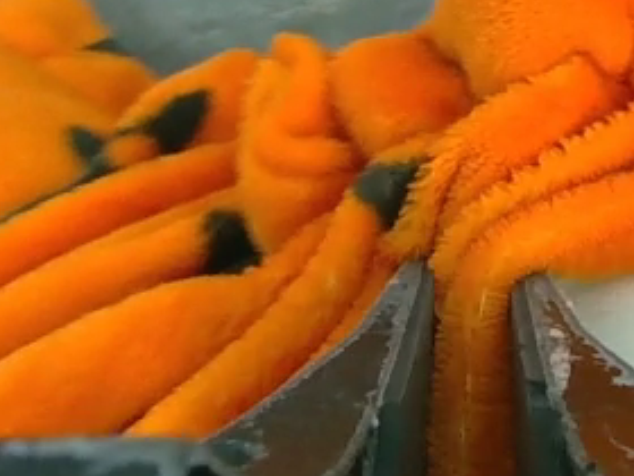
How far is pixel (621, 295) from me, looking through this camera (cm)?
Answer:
13.6 centimeters.
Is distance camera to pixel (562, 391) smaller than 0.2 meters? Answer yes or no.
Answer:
Yes.
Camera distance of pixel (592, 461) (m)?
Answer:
0.070 meters.
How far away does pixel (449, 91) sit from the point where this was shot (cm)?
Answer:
16.1 centimeters.
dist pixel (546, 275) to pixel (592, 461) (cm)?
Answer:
6.4 centimeters.
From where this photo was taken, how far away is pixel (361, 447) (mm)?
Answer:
79 millimeters.
